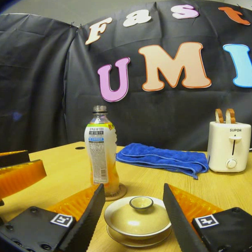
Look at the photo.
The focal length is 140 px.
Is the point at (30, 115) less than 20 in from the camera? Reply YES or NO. NO
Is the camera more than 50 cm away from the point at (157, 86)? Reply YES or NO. YES
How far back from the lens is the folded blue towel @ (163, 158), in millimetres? 432 mm or so.
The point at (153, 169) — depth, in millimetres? It's 405 mm away.
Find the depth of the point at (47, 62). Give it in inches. Close to 42.8 in.
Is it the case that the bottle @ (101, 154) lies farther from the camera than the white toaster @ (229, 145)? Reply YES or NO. NO
